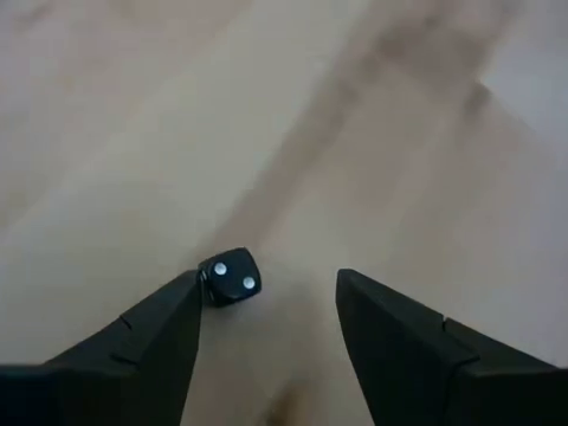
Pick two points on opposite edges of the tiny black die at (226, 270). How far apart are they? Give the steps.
True span ≈ 1.4 cm
Opposite edges: (221, 253), (237, 302)
Span in the image = sqrt((237 - 221)^2 + (302 - 253)^2) = 52 px
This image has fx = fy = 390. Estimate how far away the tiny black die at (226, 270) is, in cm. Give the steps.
Distance = focal length * true span / span in the image = 390 * 1.4 / 52 = 10.5 cm
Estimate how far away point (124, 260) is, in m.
0.109
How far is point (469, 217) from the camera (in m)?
0.141
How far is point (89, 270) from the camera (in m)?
0.106
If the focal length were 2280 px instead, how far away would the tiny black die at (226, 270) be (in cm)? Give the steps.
Distance = focal length * true span / span in the image = 2280 * 1.4 / 52 = 61.4 cm
